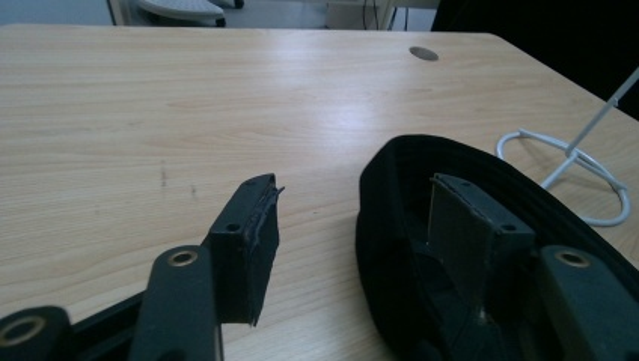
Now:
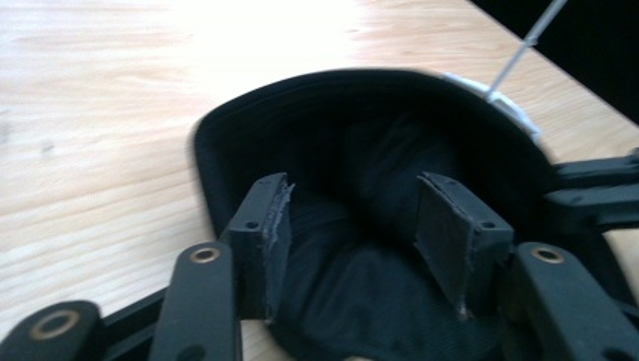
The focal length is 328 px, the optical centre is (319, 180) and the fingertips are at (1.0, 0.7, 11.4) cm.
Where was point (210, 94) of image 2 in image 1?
[312, 147]
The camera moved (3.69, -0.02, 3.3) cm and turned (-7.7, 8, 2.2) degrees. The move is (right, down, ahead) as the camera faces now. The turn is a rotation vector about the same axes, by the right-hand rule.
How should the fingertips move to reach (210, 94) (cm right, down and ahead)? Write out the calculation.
Match in image 1: (312, 147)
Lens distortion: small
Corrected for the turn = (312, 147) rotated by (7.7, -8, -2.2) degrees = (263, 102)
Parallax in x = 263 - 210 = 53 px
Pixels from centre = 263 - 319 = -56 px
Depth = (focal length * move right - pixels from centre * move ahead) / parallax = (328 * 3.69 - (-56) * 3.3) / 53 = (1210.32 - (-184.8)) / 53 = 1395.12 / 53 = 26.3 cm
Right of the camera = (x - centre x) * depth / focal length = (210 - 319) * 26.3 / 328 = -8.7 cm
Down from the camera = (y - centre y) * depth / focal length = (94 - 180) * 26.3 / 328 = -6.9 cm
From the fingertips = (right, down, depth) - fingertips = (-8.7, -6.9, 26.3) - (1.0, 0.7, 11.4) = (-9.7, -7.6, 14.9) cm
Between the fingers? no
